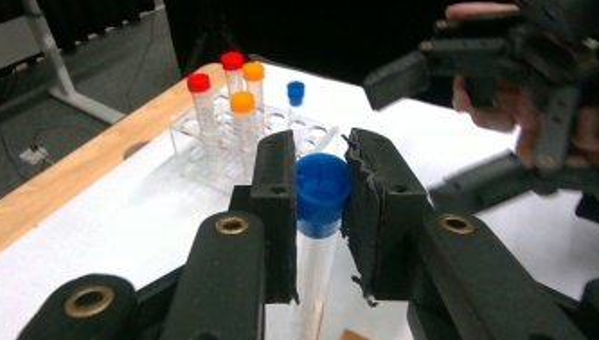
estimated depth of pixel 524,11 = 20.5 cm
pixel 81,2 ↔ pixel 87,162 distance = 214.4 cm
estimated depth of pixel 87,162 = 48.5 cm
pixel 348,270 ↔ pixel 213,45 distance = 141.8 cm
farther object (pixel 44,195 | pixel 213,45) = pixel 213,45
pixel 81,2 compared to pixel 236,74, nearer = pixel 236,74
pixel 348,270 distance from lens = 34.7 cm
